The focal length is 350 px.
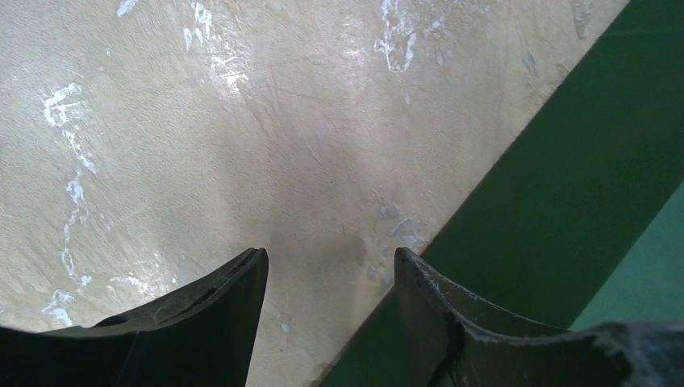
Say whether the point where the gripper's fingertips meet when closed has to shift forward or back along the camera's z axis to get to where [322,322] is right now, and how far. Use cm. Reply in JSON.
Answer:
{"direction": "forward", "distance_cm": 3.6}

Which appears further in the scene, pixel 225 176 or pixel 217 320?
pixel 225 176

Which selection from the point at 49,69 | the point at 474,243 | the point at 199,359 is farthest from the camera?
the point at 474,243

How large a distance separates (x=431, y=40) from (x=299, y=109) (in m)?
0.07

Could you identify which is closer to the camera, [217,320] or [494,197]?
[217,320]

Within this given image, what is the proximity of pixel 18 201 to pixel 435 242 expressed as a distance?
18.8 cm

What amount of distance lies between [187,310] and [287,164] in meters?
0.09

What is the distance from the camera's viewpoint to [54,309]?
151 millimetres

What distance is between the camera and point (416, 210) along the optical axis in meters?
0.18

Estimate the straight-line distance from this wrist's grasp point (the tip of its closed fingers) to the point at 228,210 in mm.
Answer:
52

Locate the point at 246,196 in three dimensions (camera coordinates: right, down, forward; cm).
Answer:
(-4.6, 0.0, 16.0)

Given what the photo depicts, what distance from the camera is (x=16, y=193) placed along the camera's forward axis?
138 mm

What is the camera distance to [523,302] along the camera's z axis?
13.5 centimetres

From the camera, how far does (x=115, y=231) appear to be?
15.0 centimetres

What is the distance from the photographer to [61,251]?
0.481 feet

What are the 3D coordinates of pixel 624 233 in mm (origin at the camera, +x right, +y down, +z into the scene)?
(101, 13, 124)

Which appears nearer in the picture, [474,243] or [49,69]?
[49,69]

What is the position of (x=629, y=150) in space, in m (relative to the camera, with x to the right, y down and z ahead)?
(0.114, -0.019, 0.139)

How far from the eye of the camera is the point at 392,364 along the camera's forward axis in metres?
0.17

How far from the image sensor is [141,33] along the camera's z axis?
0.14 metres

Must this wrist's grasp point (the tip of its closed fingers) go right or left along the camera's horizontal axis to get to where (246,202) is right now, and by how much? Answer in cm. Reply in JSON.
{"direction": "left", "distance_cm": 3.9}

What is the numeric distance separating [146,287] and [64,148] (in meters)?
0.07

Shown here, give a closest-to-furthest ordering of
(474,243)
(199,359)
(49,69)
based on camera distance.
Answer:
(199,359) < (49,69) < (474,243)

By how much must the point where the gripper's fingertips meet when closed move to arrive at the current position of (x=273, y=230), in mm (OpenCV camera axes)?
(-28, -8, 19)

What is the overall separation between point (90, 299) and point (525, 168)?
0.21 metres

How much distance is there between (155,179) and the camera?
0.15 meters

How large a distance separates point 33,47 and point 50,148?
0.124ft
